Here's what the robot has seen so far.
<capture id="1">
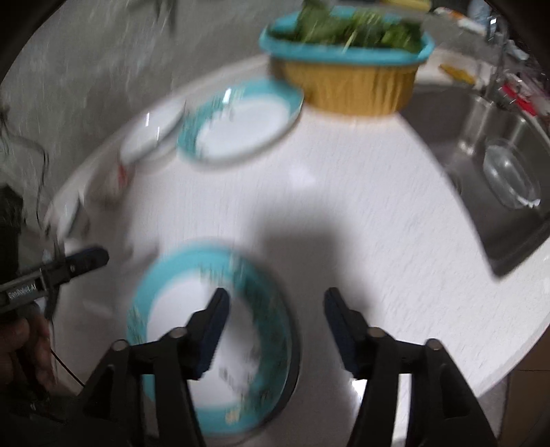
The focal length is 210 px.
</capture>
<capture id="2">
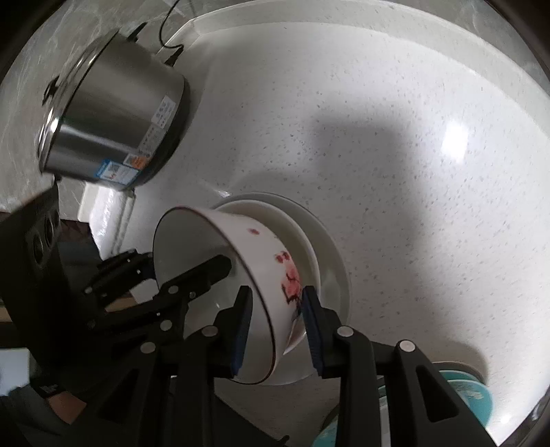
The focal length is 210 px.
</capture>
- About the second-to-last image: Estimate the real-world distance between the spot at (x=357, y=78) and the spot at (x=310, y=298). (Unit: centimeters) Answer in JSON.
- {"estimate_cm": 26.1}
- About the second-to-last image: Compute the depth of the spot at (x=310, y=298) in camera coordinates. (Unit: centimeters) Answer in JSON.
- {"estimate_cm": 19.6}
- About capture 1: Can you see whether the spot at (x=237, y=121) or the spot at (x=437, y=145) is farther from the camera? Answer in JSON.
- {"estimate": "spot at (x=437, y=145)"}
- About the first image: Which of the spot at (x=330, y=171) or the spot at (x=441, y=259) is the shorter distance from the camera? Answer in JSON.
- {"estimate": "spot at (x=441, y=259)"}
